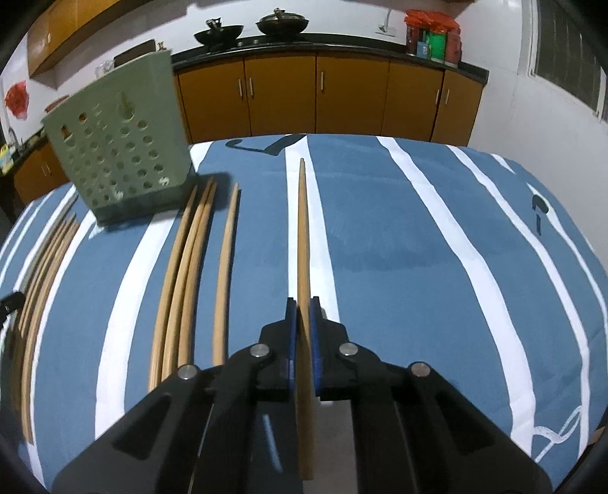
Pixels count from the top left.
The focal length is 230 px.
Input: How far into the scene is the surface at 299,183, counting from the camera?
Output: About 21.7 cm
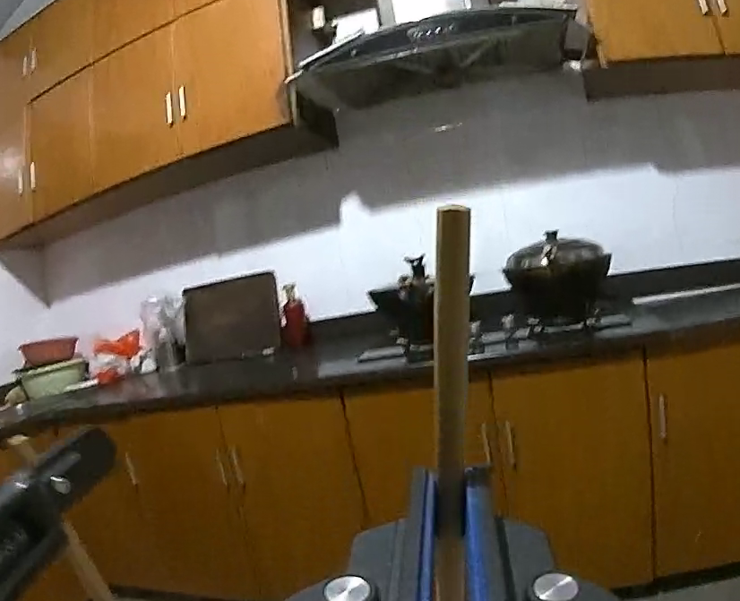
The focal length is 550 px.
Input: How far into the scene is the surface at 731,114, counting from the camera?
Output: About 155.7 cm
